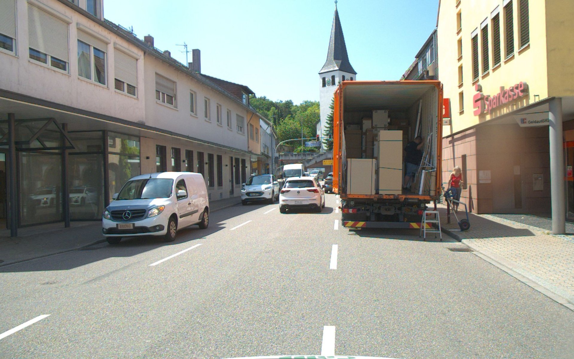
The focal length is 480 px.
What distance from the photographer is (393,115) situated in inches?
780

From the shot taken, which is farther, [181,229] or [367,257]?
[181,229]

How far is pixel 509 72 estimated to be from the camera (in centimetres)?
1375

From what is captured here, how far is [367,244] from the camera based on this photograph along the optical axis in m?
11.2

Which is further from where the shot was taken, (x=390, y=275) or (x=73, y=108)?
(x=73, y=108)

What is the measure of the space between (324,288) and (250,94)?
38718 millimetres

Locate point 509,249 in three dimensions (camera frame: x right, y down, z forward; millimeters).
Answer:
(4484, 1437, 9937)

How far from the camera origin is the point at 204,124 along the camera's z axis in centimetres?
2914

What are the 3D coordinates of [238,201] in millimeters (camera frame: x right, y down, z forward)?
(-3333, 1475, 30333)

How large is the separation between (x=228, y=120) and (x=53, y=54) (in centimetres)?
2090

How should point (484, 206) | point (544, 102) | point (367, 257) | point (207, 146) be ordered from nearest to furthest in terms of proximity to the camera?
1. point (367, 257)
2. point (544, 102)
3. point (484, 206)
4. point (207, 146)

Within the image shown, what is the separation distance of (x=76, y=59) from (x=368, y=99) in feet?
31.6

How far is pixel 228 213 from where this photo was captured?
2199cm

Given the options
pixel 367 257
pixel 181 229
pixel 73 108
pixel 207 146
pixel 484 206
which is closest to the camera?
pixel 367 257

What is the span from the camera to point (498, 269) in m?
8.18

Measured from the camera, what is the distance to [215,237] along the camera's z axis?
12.9 metres

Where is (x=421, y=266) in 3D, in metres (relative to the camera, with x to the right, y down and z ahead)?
(2.27, 1.49, 8.44)

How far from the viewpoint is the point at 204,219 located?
15.6 meters

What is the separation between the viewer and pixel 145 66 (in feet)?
70.4

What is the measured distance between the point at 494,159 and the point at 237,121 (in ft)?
77.5

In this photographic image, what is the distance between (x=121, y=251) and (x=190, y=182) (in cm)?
368

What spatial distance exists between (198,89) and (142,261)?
20207mm

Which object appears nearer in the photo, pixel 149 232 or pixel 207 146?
pixel 149 232
